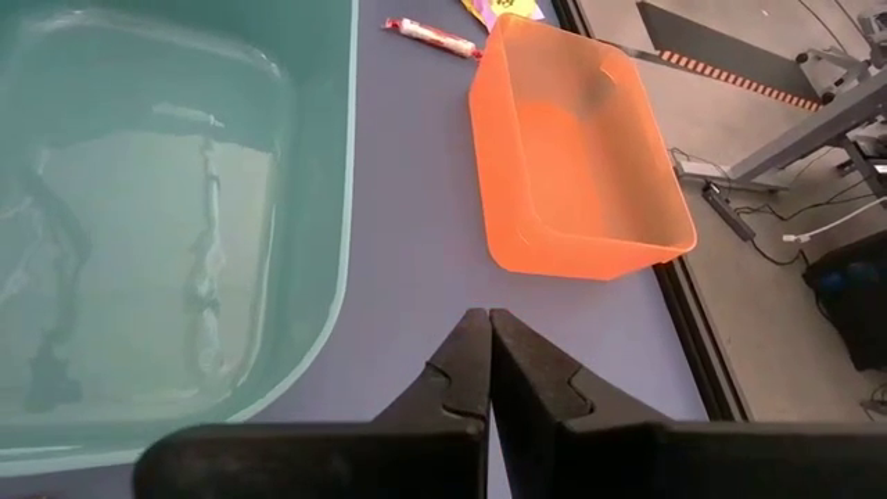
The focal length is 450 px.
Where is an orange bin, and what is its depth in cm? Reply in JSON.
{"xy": [586, 215], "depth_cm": 35.5}
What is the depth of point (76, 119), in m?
0.24
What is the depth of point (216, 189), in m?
0.25
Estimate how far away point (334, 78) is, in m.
0.20
